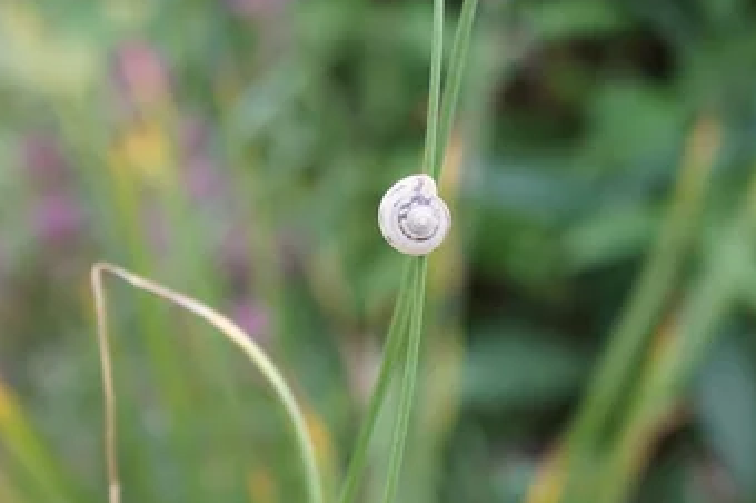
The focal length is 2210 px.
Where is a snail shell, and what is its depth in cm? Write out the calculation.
Pixel: (414, 217)
Edge pixels: (412, 176), (419, 254)
Apparent size = √((419 − 412)² + (254 − 176)²) = 78 px
True size ≈ 1.4 cm
Depth = focal length × true size ÷ apparent size = 2210 × 1.4 ÷ 78 = 39.7 cm
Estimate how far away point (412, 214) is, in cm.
38.4
